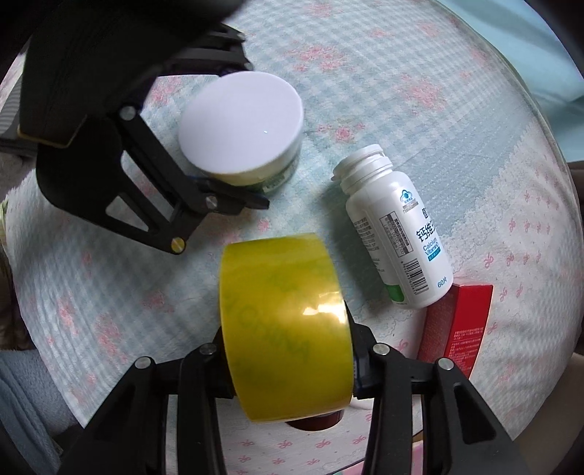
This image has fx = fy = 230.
[INFO] measured depth of the spot at pixel (x=327, y=92): 15.0 cm.
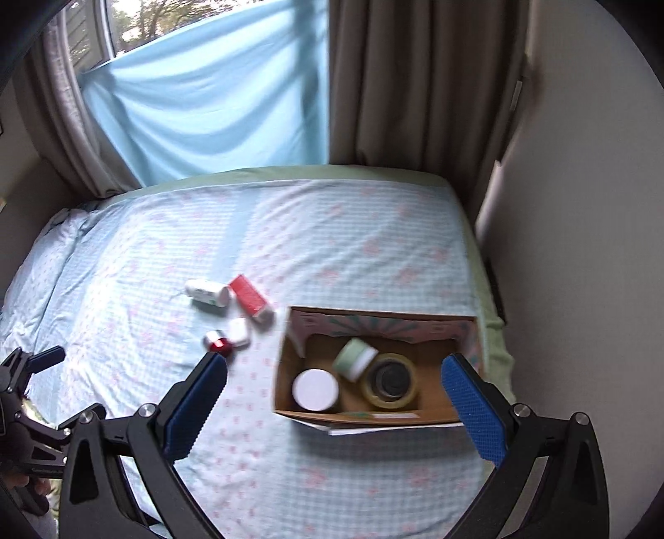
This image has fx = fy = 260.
[INFO] measured depth of the spot at pixel (x=172, y=401): 7.0 cm.
